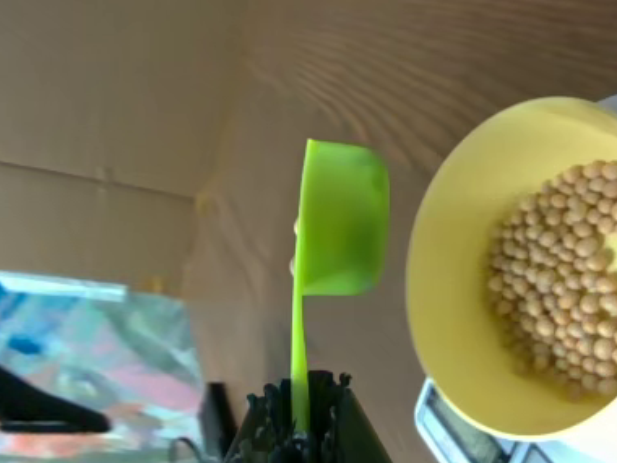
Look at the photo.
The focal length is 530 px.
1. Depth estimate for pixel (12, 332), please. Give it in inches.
approximately 39.0in
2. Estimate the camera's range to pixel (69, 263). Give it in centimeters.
approximately 96.7cm
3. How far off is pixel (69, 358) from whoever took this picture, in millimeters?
approximately 1051mm
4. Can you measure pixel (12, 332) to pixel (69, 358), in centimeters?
approximately 12.2cm
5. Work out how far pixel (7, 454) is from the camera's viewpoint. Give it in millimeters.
approximately 1093mm
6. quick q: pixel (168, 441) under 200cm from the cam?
yes
